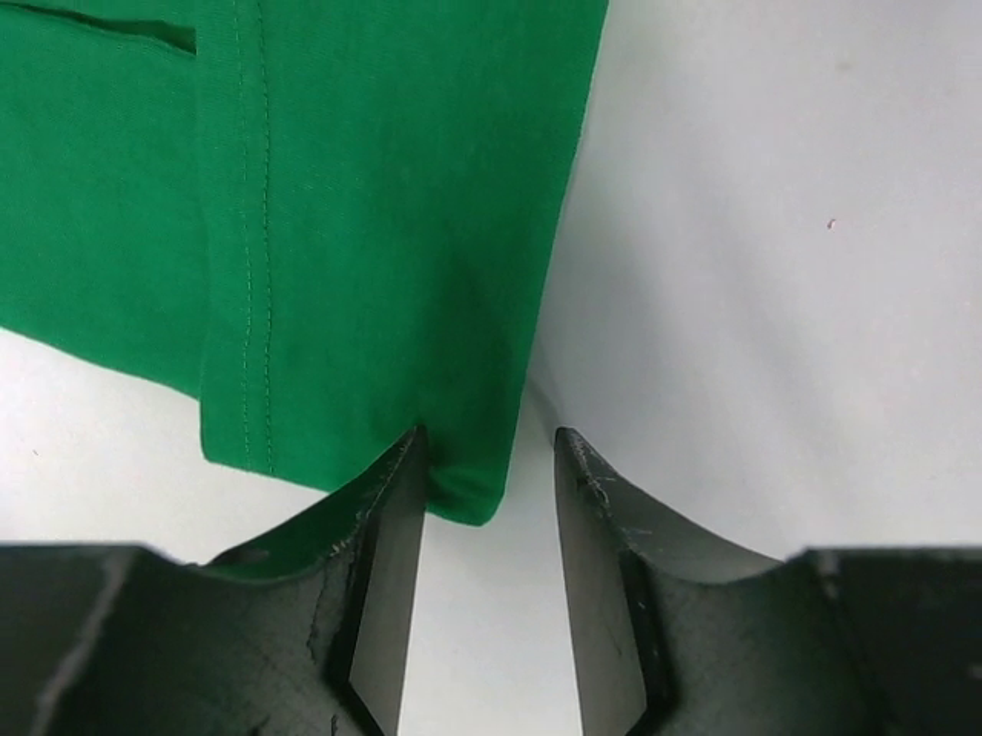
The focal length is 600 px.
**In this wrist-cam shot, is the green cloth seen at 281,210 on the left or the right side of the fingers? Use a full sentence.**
In this image, the green cloth seen at 281,210 sits on the gripper's left.

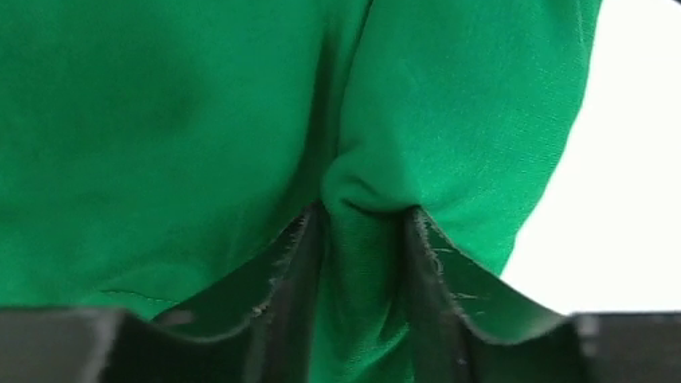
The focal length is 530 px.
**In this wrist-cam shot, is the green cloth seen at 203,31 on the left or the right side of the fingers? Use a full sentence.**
In this image, the green cloth seen at 203,31 sits on the gripper's left.

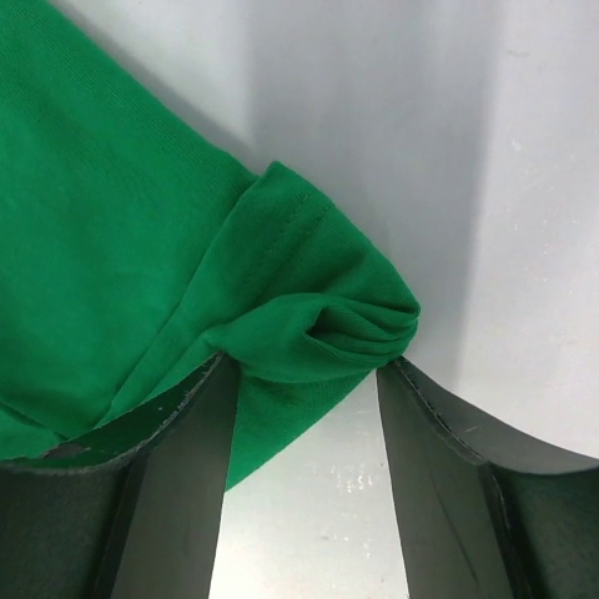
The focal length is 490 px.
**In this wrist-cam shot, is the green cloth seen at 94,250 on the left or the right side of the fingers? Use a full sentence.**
In this image, the green cloth seen at 94,250 sits on the gripper's left.

